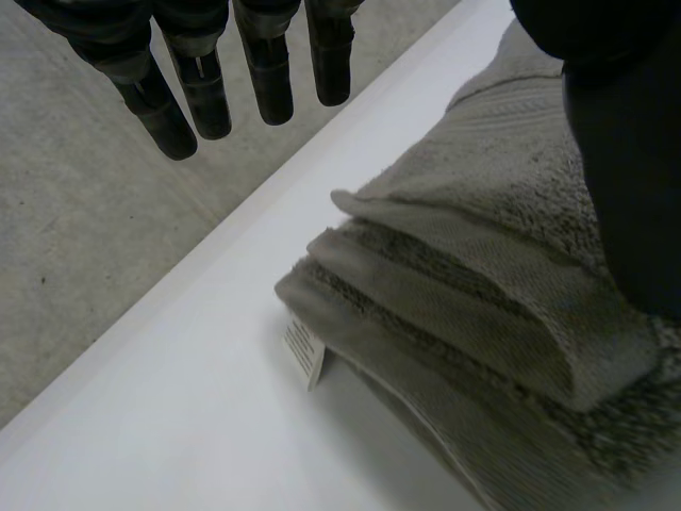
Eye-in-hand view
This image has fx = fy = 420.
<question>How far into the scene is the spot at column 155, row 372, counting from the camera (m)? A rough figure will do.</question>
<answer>0.34 m.</answer>
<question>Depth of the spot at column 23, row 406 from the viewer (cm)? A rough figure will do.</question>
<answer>53 cm.</answer>
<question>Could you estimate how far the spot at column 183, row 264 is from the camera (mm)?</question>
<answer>568 mm.</answer>
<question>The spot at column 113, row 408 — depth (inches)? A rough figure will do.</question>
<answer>13 in.</answer>
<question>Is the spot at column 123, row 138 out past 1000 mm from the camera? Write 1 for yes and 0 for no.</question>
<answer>0</answer>
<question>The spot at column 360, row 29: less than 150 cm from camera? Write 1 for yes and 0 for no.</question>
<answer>1</answer>
